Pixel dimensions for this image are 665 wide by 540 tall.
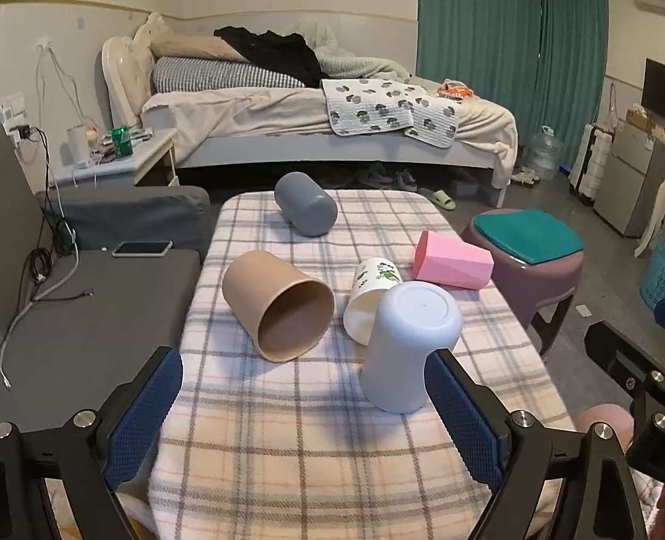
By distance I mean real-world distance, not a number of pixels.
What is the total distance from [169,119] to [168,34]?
747 mm

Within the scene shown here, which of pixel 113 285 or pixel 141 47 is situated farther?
pixel 141 47

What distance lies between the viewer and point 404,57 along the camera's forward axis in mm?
2499

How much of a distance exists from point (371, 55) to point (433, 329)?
9.812 feet

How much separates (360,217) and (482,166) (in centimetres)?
141.1

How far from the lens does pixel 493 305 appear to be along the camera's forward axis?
0.388m

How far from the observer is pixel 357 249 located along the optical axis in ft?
1.551

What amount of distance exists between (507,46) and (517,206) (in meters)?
2.093

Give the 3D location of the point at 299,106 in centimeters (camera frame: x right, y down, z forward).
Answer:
(-13.8, -74.9, 136.1)

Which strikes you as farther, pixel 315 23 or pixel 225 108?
pixel 315 23

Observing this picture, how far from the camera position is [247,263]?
311 mm

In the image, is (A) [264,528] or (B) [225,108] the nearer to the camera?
(A) [264,528]

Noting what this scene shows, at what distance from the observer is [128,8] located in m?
1.101

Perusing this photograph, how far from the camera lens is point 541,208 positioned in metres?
1.921

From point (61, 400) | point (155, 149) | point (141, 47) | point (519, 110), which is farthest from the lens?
point (519, 110)

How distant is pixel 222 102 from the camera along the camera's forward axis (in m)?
1.288

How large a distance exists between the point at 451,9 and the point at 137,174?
3.130m

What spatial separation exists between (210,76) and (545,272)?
5.317ft

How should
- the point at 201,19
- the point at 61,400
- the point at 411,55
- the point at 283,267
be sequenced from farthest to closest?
the point at 411,55 → the point at 201,19 → the point at 61,400 → the point at 283,267

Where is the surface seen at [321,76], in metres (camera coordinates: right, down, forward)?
(-0.038, -1.041, 1.538)

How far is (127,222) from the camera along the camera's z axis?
29.61 inches

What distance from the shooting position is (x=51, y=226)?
0.677 meters

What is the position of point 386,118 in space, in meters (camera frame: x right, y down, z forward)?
(0.265, -0.709, 1.407)
